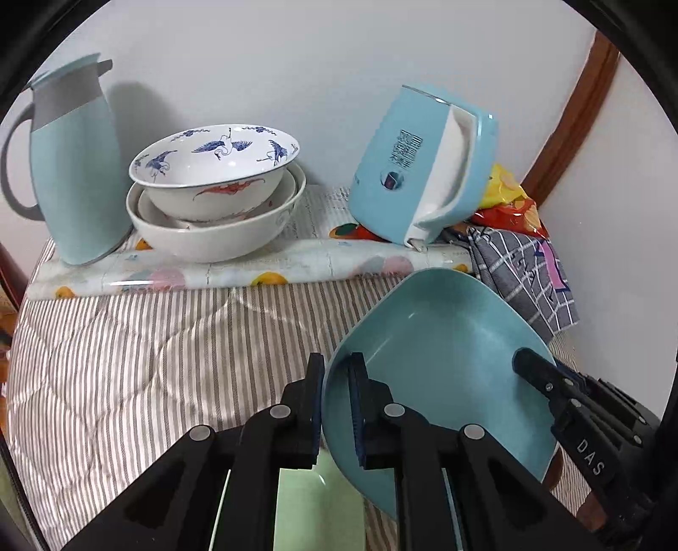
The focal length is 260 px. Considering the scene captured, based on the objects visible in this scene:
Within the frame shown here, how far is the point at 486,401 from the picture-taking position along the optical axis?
0.136 m

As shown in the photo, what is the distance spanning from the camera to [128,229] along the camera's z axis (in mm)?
242

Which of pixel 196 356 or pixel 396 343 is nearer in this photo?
pixel 396 343

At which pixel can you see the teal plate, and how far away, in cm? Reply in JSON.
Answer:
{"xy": [441, 339], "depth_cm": 15.1}

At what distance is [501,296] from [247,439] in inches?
13.13

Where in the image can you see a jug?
(72, 170)

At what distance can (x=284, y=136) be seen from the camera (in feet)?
0.840

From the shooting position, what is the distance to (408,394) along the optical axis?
0.131 metres

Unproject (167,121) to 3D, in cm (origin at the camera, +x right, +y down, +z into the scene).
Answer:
(-21.9, -22.7, 23.1)

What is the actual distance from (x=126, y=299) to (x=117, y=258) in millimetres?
57

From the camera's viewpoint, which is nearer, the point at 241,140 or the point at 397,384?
the point at 397,384

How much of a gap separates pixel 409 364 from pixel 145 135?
40.1 centimetres

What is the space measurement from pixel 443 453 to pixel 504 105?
0.553 m

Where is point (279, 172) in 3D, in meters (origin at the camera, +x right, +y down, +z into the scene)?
(-0.050, -0.111, 0.214)

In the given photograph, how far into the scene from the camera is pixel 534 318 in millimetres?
258

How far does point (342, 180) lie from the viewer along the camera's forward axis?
15.60 inches

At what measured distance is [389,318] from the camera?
0.137 meters

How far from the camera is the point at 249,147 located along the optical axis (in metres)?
0.278

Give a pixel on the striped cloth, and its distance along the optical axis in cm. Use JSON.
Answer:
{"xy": [127, 360], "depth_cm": 17.6}

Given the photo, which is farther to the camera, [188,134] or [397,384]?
[188,134]
